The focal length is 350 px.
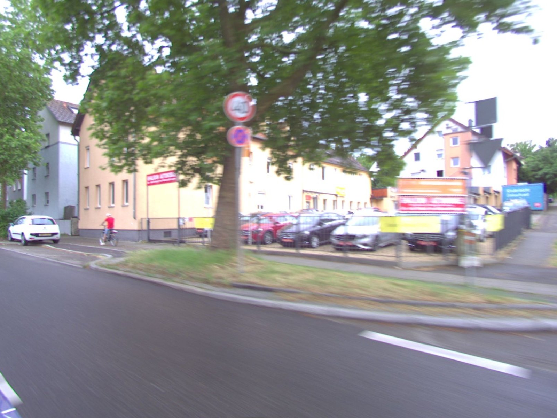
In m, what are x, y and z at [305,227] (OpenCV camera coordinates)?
(1.00, 0.69, 13.34)

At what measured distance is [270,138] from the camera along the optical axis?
932 cm

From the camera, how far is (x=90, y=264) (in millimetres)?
9952

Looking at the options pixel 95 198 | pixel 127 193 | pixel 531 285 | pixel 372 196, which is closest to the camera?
pixel 531 285

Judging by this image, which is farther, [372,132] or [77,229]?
[77,229]

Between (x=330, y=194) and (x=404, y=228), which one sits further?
(x=330, y=194)

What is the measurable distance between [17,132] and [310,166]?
21.1m

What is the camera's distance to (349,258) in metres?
12.2

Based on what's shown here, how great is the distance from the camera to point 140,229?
20.6 metres

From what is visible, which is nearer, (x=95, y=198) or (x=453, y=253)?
(x=453, y=253)

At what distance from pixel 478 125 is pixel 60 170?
3107 cm

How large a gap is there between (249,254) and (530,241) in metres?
14.6

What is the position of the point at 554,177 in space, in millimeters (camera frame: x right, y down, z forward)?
(33854, -3832, 45113)

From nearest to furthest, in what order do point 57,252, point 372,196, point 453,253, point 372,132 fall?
1. point 372,132
2. point 453,253
3. point 57,252
4. point 372,196

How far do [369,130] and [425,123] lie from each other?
2.41m

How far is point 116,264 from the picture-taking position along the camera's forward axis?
9548 mm

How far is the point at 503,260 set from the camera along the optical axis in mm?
11853

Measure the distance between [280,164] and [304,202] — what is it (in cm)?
2237

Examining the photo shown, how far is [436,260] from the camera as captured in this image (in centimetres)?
1137

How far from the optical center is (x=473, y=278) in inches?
369

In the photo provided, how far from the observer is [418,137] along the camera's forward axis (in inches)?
360

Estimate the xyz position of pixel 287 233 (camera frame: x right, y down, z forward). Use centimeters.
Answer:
(36, 105, 1523)

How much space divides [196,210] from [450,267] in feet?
56.1
